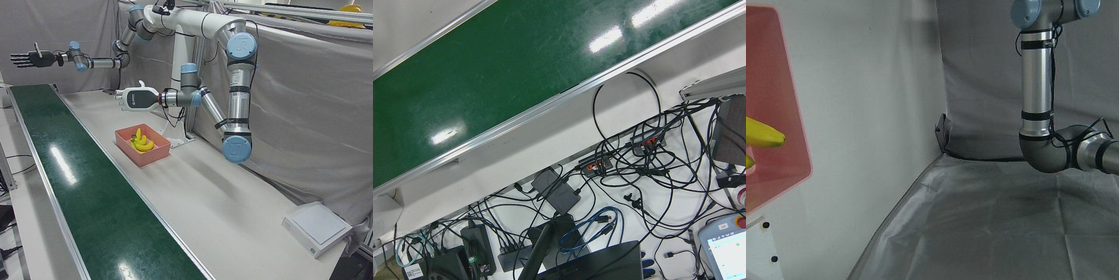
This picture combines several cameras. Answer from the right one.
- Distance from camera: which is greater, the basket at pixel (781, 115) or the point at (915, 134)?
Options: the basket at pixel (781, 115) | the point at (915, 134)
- the point at (915, 134)
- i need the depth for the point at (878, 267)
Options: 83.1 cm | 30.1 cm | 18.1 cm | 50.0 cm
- 83.1 cm
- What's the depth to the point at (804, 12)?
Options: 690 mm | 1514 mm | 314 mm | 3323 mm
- 690 mm
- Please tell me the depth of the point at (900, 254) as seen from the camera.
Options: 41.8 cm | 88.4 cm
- 88.4 cm
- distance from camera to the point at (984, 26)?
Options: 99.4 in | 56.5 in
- 56.5 in
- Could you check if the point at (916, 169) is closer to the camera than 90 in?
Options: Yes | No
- Yes
